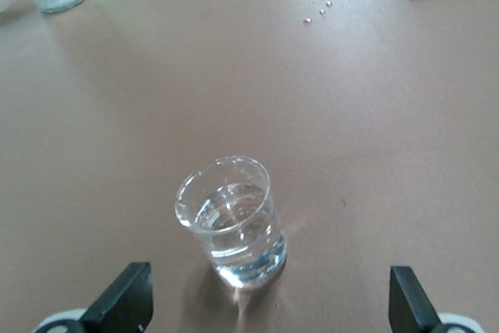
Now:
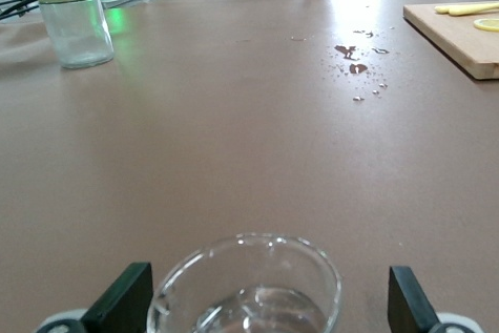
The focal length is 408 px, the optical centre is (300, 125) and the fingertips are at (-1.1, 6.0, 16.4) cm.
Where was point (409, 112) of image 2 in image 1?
[347, 31]
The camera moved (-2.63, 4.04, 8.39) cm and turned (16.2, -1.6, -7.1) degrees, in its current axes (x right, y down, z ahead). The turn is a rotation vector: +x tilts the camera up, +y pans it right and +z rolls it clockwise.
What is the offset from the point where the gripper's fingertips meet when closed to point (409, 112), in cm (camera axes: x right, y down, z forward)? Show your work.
Same point in image 1: (347, 31)
Lens distortion: small
Without the rotation = (347, 31) rotated by (-16.2, 1.6, 7.1) degrees = (361, 155)
Disparity in x = 361 - 409 = -48 px
Pixels from centre = 361 - 300 = 61 px
Depth = (focal length · move right - pixels from centre · move ahead) / disparity = (408 · (-2.63) - 61 · 8.39) / (-48) = (-1073.04 - 511.79) / (-48) = -1584.83 / (-48) = 33.0 cm
Right of the camera = (x - centre x) · depth / focal length = (409 - 300) · 33.0 / 408 = 8.8 cm
Down from the camera = (y - centre y) · depth / focal length = (112 - 125) · 33.0 / 408 = -1.1 cm
Offset = (right, down, depth) - fingertips = (8.8, -1.1, 33.0) - (-1.1, 6.0, 16.4) = (9.9, -7.1, 16.6) cm
Between the fingers? no
